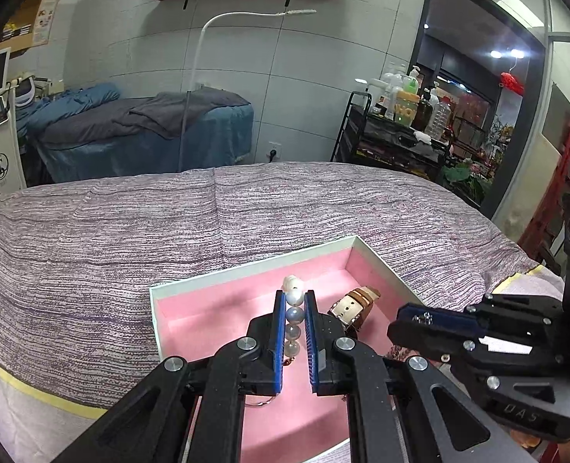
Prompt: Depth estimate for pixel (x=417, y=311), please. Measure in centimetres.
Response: Roughly 12.2 centimetres.

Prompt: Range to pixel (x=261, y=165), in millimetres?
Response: Roughly 462 millimetres.

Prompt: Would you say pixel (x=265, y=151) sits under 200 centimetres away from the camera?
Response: yes

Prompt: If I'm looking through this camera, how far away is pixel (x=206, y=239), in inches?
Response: The depth is 10.8 inches.

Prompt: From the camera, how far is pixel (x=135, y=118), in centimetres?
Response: About 66.9 centimetres from the camera.

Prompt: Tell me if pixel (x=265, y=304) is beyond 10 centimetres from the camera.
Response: yes

